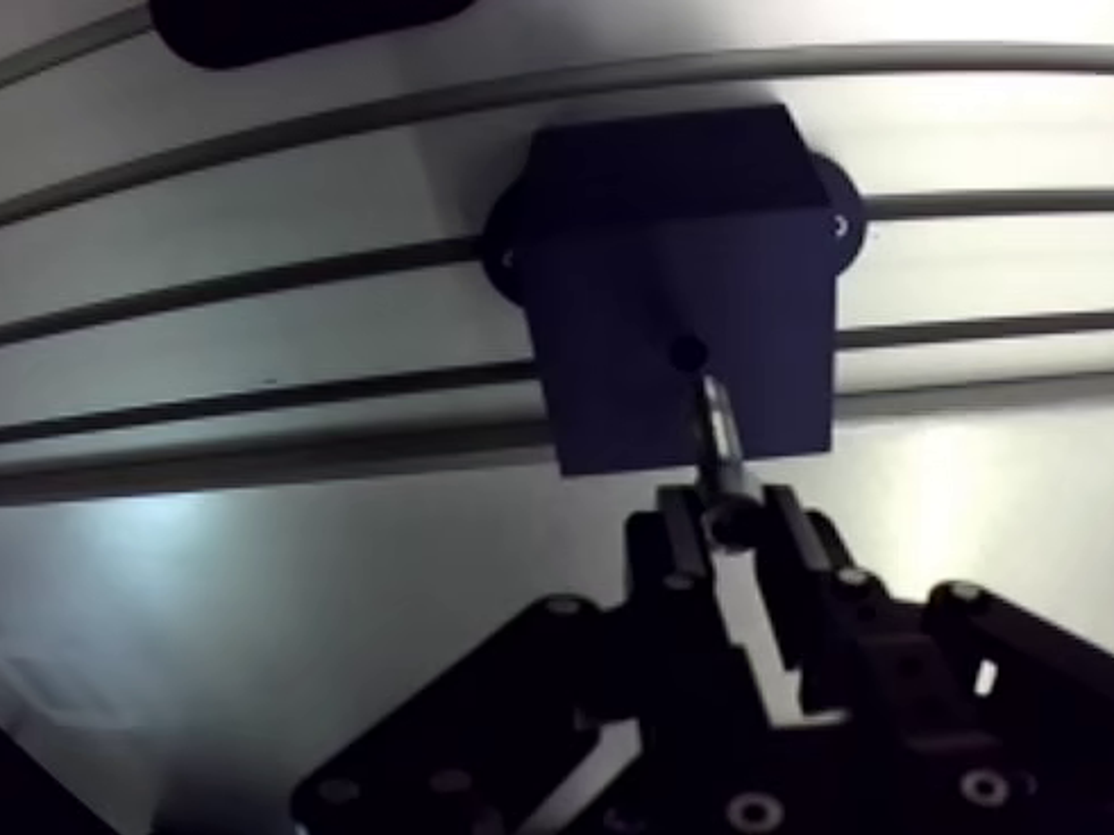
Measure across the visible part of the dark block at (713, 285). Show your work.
Physical size: about 7.6 cm
Opposite edges: (519, 305), (839, 273)
Size in the image = sqrt((839 - 519)^2 + (305 - 273)^2) = 322 px
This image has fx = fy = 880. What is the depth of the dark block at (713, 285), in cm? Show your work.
Depth = focal length * physical size / size in the image = 880 * 7.6 / 322 = 20.8 cm
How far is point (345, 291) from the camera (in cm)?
28.5
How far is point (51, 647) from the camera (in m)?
0.430
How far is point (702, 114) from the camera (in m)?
0.235
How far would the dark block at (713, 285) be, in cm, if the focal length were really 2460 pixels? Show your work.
Depth = focal length * physical size / size in the image = 2460 * 7.6 / 322 = 58.1 cm
